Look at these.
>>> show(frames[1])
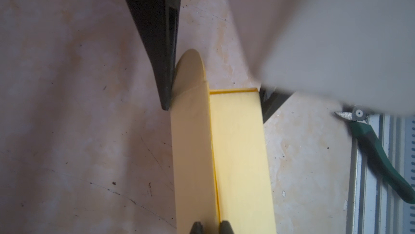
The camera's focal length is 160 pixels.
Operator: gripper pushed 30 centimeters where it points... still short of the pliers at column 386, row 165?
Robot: No.
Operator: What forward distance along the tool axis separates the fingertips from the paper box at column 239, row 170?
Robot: Around 2.8 centimeters forward.
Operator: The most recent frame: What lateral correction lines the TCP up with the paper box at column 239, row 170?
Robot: Just about 2.0 centimeters to the right.
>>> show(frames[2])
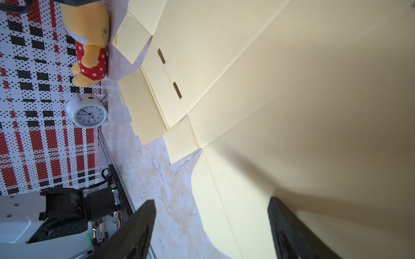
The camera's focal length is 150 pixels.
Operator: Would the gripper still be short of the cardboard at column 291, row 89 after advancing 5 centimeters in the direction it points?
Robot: No.
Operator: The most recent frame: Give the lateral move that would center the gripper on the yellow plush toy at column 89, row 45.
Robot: About 27.0 centimeters to the left.
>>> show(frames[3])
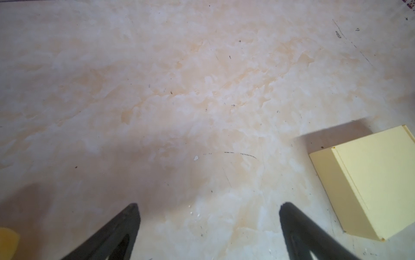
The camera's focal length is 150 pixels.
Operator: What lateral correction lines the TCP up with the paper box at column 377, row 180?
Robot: 21.3 centimeters to the right, approximately.
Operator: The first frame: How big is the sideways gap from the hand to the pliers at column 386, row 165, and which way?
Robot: I'd say 25.8 centimeters to the right.
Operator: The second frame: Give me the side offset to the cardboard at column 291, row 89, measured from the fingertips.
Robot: Close to 4.8 centimeters to the right.
